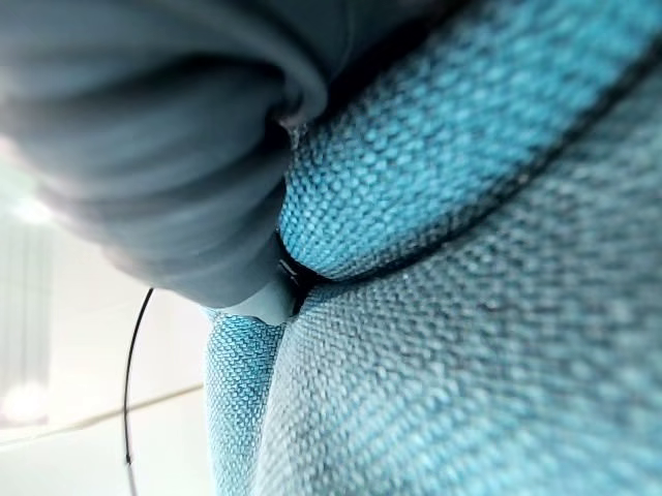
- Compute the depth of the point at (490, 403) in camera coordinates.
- The point at (490, 403) sits about 40 mm away.
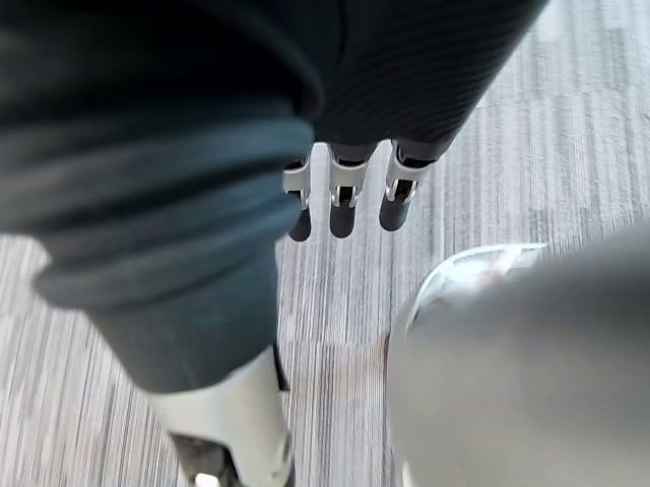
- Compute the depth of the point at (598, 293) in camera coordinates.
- The point at (598, 293) sits about 146 mm away.
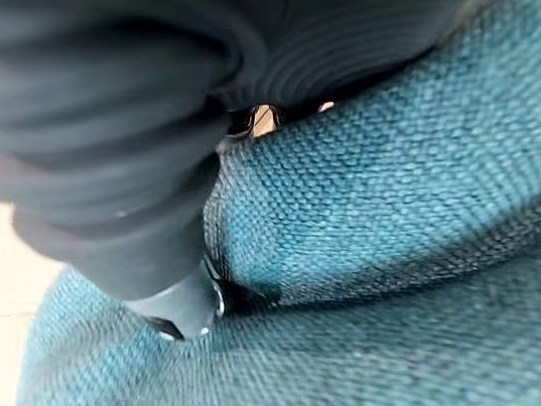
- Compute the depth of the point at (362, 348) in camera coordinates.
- The point at (362, 348) sits about 67 mm away.
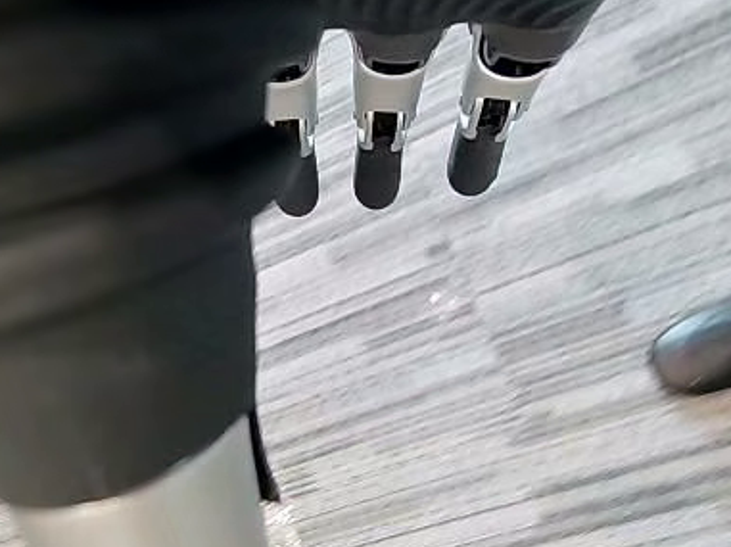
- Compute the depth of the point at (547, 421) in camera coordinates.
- The point at (547, 421) sits about 567 mm away.
